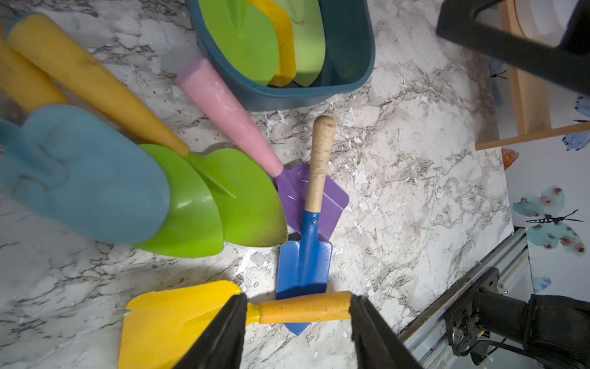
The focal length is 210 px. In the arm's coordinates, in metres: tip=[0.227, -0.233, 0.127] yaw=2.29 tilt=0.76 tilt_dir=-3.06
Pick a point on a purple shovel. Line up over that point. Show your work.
Purple shovel: at (199, 81)
Spot straight below the gripper: (236, 258)
Gap right in the picture: about -0.042 m
Gap up in the picture: about 0.116 m
Picture right, in the arm's axes = (cos(yaw), sin(yaw)) = (cos(2.29), sin(2.29)) = (-0.659, 0.752)
Picture up, in the arm's axes = (-sin(yaw), cos(yaw)) = (-0.752, -0.659)
Move = gap right * picture right + gap up * picture up = -0.042 * (-0.659, 0.752) + 0.116 * (-0.752, -0.659) = (-0.060, -0.108) m
Goal = tip + move = (0.227, -0.233) + (-0.060, -0.108) = (0.167, -0.341) m
Distance to move = sqrt((-0.060)^2 + (-0.108)^2) = 0.124 m
Lined up before moving (within 0.02 m)? 0.124 >= 0.02, so no
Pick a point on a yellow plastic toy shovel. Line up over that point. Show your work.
Yellow plastic toy shovel: at (167, 319)
Spot straight below the gripper: (236, 258)
Gap right in the picture: about -0.054 m
Gap up in the picture: about -0.037 m
Picture right, in the arm's axes = (cos(yaw), sin(yaw)) = (cos(2.29), sin(2.29)) = (-0.659, 0.752)
Picture up, in the arm's axes = (-sin(yaw), cos(yaw)) = (-0.752, -0.659)
Move = gap right * picture right + gap up * picture up = -0.054 * (-0.659, 0.752) + (-0.037) * (-0.752, -0.659) = (0.063, -0.016) m
Goal = tip + move = (0.227, -0.233) + (0.063, -0.016) = (0.290, -0.249) m
Distance to move = sqrt(0.063^2 + (-0.016)^2) = 0.065 m
Lined up before moving (within 0.02 m)? 0.065 >= 0.02, so no
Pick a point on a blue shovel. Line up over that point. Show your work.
Blue shovel: at (306, 255)
Spot straight below the gripper: (236, 258)
Gap right in the picture: about 0.069 m
Gap up in the picture: about -0.002 m
Picture right, in the arm's axes = (cos(yaw), sin(yaw)) = (cos(2.29), sin(2.29)) = (-0.659, 0.752)
Picture up, in the arm's axes = (-sin(yaw), cos(yaw)) = (-0.752, -0.659)
Move = gap right * picture right + gap up * picture up = 0.069 * (-0.659, 0.752) + (-0.002) * (-0.752, -0.659) = (-0.044, 0.053) m
Goal = tip + move = (0.227, -0.233) + (-0.044, 0.053) = (0.183, -0.180) m
Distance to move = sqrt((-0.044)^2 + 0.053^2) = 0.069 m
Lined up before moving (within 0.02 m)? 0.069 >= 0.02, so no
